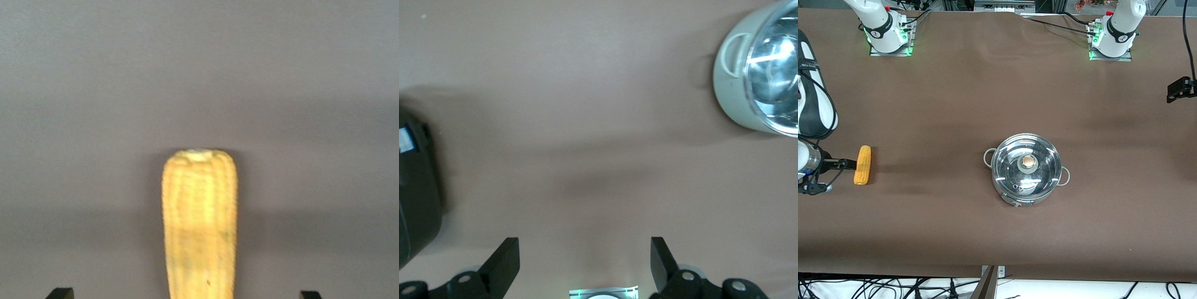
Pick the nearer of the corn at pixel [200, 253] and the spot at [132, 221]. corn at pixel [200, 253]
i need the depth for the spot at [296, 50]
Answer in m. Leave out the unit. 0.256
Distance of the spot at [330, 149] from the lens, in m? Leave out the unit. 0.270
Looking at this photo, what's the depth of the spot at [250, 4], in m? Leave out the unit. 0.251
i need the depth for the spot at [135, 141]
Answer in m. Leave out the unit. 0.276
